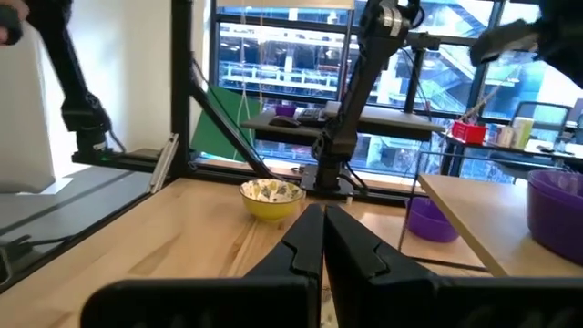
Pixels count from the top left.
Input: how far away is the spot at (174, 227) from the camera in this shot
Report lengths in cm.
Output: 50.2cm
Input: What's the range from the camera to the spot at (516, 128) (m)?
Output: 2.231m
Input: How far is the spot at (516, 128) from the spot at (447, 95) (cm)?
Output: 122.3cm
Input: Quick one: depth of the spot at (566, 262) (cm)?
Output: 23.8cm
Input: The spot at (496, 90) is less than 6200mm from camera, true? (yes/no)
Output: yes
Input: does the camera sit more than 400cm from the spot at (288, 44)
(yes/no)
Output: no
